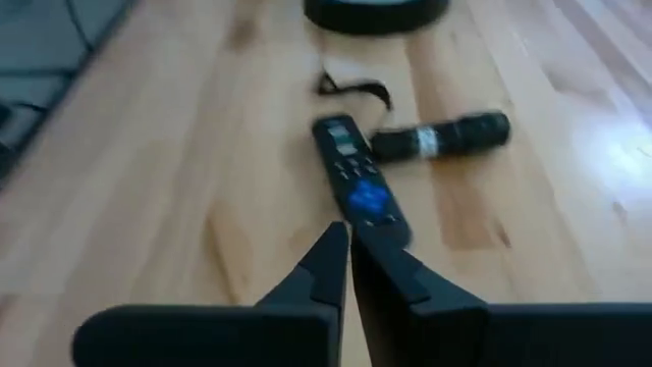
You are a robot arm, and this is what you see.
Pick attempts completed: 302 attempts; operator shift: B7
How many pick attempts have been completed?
302 pick attempts have been completed.
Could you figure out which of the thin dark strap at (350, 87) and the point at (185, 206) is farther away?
The thin dark strap at (350, 87) is the farther one.
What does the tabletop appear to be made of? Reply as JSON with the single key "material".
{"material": "wood"}
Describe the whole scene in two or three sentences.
A black remote with a blue directional pad and a black flashlight with a strap lie together on a light surface with a wood grain. Dark gripper fingers reach in from the bottom, and part of a round black object shows at the top edge. The picture is somewhat blurry, with a bright reflection on the right.
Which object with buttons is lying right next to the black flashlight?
A black remote control is lying right next to the flashlight.
